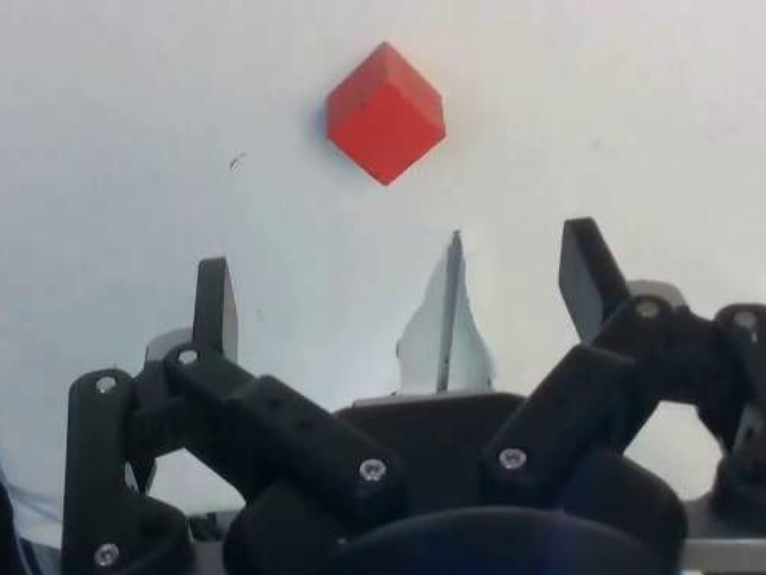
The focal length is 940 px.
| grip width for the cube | 6.6 centimetres |
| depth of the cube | 52.5 centimetres |
